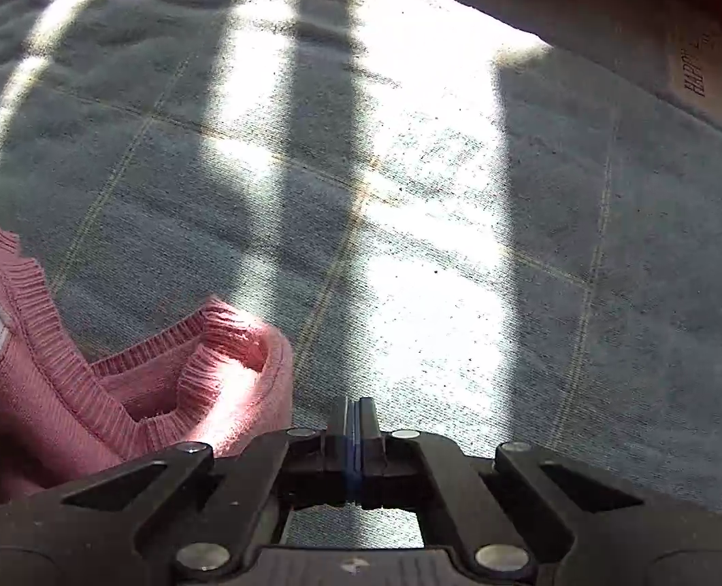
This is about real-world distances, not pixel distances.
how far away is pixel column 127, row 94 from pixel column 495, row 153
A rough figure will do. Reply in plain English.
The segment joining pixel column 495, row 153 and pixel column 127, row 94 has a length of 26 centimetres.

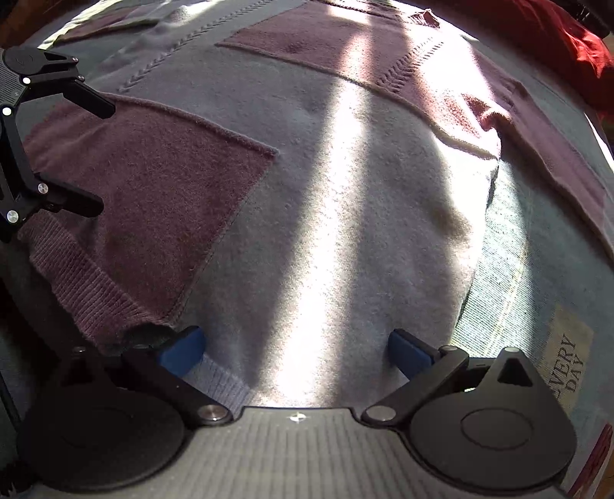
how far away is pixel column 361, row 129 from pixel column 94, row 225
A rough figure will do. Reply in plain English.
The segment joining pixel column 94, row 225 and pixel column 361, row 129 has a length of 20 centimetres.

